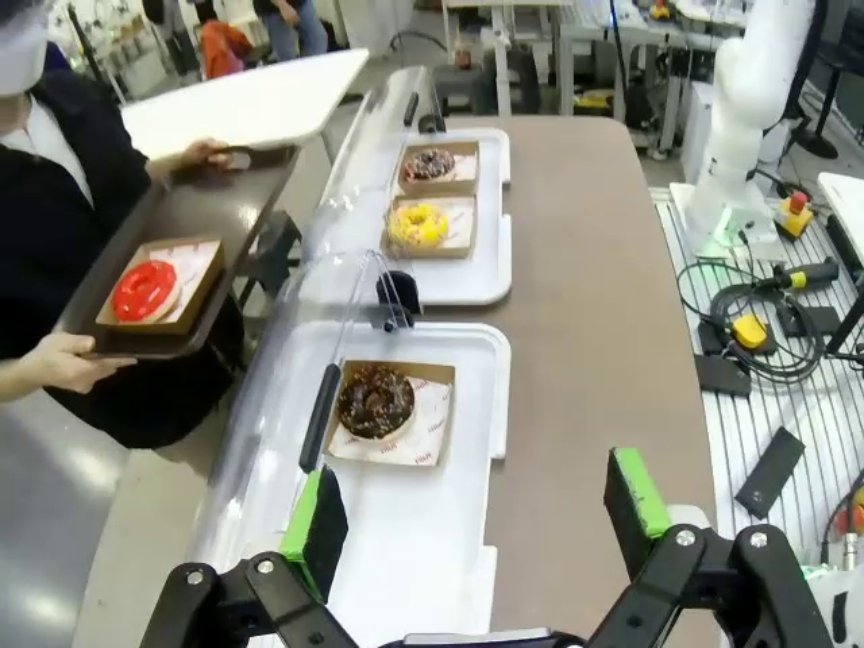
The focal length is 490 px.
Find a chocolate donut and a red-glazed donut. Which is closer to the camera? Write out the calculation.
Chocolate donut: pixel (375, 398), depth: about 57.0 cm
Red-glazed donut: pixel (145, 303), depth: about 45.8 cm
Comparison: 45.8 < 57.0
Closer to the camera: red-glazed donut
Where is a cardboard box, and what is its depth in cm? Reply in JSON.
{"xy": [193, 284], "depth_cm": 46.8}
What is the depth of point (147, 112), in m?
1.457
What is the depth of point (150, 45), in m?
3.553
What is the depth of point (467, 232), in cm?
75.9
